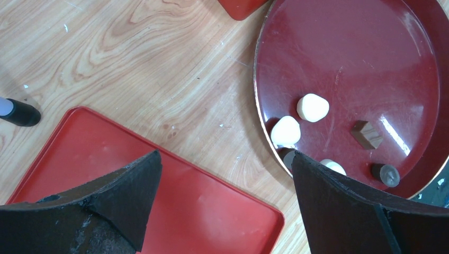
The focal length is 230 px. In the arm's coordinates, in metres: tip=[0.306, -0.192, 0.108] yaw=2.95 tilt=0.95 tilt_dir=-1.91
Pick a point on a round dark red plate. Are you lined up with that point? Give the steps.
Round dark red plate: pixel (354, 51)
Where the gripper would land if it went straight down: (207, 149)
Offset right in the image ~ 0.184 m
Offset up in the image ~ 0.124 m
Image right, in the arm's axes = (cos(yaw), sin(yaw)) = (cos(2.95), sin(2.95)) = (-0.982, 0.190)
Image up, in the arm's axes = (-sin(yaw), cos(yaw)) = (-0.190, -0.982)
Move = offset right * image right + offset up * image up = 0.184 * (-0.982, 0.190) + 0.124 * (-0.190, -0.982) = (-0.204, -0.087) m
New position = tip + move = (0.306, -0.192) + (-0.204, -0.087) = (0.102, -0.279) m
Length of the move = sqrt((-0.204)**2 + (-0.087)**2) = 0.222 m
Lined up (within 0.02 m)? 0.222 >= 0.02, so no
